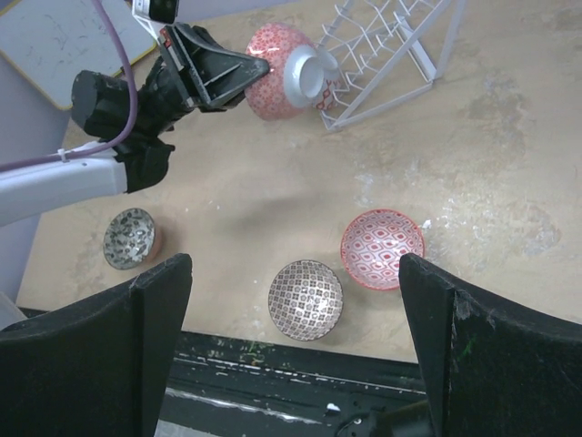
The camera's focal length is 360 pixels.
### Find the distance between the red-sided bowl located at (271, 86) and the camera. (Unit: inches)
The red-sided bowl located at (271, 86) sits about 15.8 inches away.

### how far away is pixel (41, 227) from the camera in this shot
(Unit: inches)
32.5 inches from the camera.

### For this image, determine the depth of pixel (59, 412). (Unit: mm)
Approximately 73 millimetres.

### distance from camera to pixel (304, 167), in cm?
Approximately 64.6 centimetres.

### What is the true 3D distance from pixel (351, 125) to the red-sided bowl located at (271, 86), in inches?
About 10.6 inches.

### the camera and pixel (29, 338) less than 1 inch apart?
no

